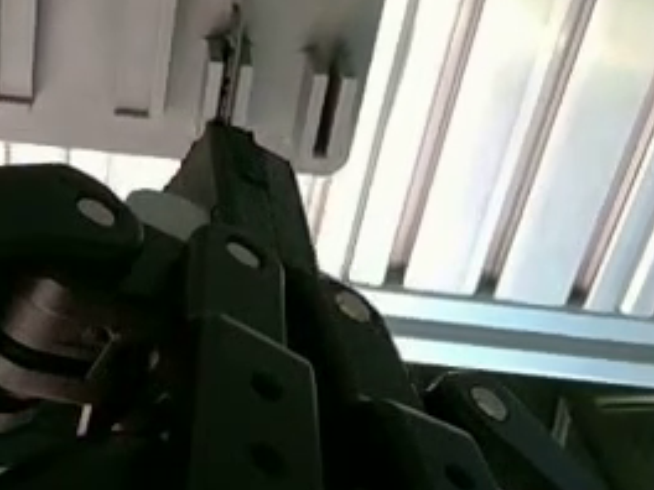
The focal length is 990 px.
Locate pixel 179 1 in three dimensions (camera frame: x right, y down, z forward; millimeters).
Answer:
(-52, -85, 340)

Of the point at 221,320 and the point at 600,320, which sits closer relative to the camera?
the point at 221,320

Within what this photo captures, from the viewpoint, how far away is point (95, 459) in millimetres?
86

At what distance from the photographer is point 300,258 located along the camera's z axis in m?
0.144

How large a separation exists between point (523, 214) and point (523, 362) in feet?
0.244

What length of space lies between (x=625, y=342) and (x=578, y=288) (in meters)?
0.037

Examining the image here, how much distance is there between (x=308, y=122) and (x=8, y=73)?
107 millimetres

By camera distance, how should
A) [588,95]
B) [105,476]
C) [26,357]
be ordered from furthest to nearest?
[588,95], [26,357], [105,476]

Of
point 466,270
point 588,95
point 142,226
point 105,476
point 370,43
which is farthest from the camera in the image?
point 466,270

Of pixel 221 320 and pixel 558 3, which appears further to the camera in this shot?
pixel 558 3

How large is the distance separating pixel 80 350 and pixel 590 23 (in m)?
0.302

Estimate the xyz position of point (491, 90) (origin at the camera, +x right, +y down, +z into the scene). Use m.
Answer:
(0.060, -0.057, 0.380)

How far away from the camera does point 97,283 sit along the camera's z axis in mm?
111

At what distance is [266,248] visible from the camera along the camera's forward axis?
0.430ft

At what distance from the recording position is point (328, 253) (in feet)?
1.341

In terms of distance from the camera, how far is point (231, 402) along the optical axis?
93mm

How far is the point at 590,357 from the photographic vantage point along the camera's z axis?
45.2 centimetres

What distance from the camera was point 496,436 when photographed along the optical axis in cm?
12.3

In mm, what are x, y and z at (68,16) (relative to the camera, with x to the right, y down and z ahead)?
(-91, -81, 337)

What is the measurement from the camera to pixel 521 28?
36.9 centimetres

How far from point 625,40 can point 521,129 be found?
0.047 m

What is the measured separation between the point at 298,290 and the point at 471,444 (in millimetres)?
35

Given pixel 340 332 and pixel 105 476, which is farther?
pixel 340 332
